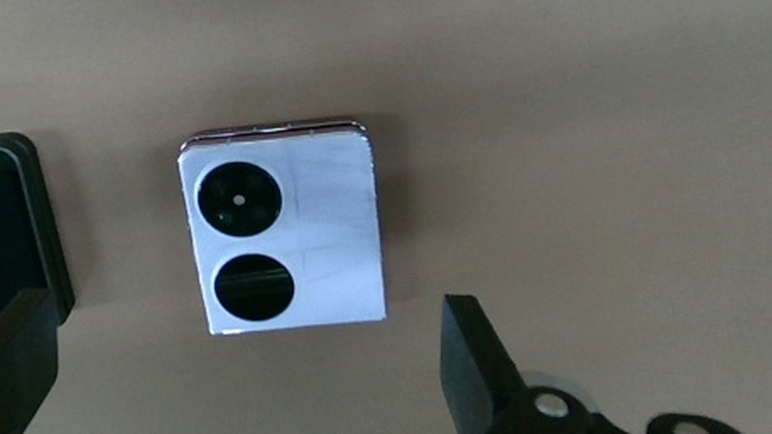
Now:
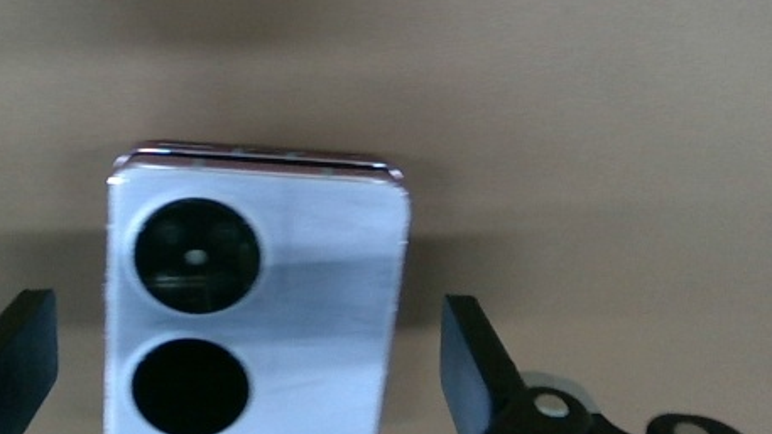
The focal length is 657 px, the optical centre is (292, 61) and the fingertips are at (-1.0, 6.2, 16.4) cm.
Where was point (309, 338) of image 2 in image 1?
[324, 243]
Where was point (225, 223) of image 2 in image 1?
[252, 175]
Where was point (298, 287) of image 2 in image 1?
[308, 210]
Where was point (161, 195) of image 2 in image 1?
[209, 164]
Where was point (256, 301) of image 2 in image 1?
[283, 223]
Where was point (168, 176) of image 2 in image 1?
[211, 151]
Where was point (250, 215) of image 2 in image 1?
[267, 168]
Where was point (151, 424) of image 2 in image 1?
[234, 315]
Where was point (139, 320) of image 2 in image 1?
[212, 246]
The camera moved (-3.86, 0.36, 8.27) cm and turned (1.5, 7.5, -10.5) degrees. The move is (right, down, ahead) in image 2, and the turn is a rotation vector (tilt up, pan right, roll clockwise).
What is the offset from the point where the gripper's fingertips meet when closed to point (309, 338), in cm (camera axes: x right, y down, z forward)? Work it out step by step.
Match in image 1: (324, 243)
Lens distortion: small
Corrected for the turn = (324, 243) rotated by (-1.5, -7.5, 10.5) degrees = (202, 258)
Disparity in x = 202 - 309 = -107 px
Pixels from centre = 202 - 292 = -90 px
Depth = (focal length * move right - pixels from centre * move ahead) / disparity = (657 * (-3.86) - (-90) * 8.27) / (-107) = (-2536.02 - (-744.3)) / (-107) = -1791.72 / (-107) = 16.7 cm
Right of the camera = (x - centre x) * depth / focal length = (309 - 292) * 16.7 / 657 = 0.4 cm
Down from the camera = (y - centre y) * depth / focal length = (338 - 61) * 16.7 / 657 = 7.0 cm
Offset = (right, down, depth) - fingertips = (0.4, 7.0, 16.7) - (-1.0, 6.2, 16.4) = (1.4, 0.8, 0.3) cm
Between the fingers? yes
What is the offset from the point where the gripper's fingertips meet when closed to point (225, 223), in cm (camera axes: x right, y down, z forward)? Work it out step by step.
Match in image 1: (252, 175)
Lens distortion: small
Corrected for the turn = (252, 175) rotated by (-1.5, -7.5, 10.5) degrees = (142, 178)
Disparity in x = 142 - 225 = -83 px
Pixels from centre = 142 - 292 = -150 px
Depth = (focal length * move right - pixels from centre * move ahead) / disparity = (657 * (-3.86) - (-150) * 8.27) / (-83) = (-2536.02 - (-1240.5)) / (-83) = -1295.52 / (-83) = 15.6 cm
Right of the camera = (x - centre x) * depth / focal length = (225 - 292) * 15.6 / 657 = -1.6 cm
Down from the camera = (y - centre y) * depth / focal length = (223 - 61) * 15.6 / 657 = 3.8 cm
Offset = (right, down, depth) - fingertips = (-1.6, 3.8, 15.6) - (-1.0, 6.2, 16.4) = (-0.6, -2.4, -0.8) cm
Between the fingers? no
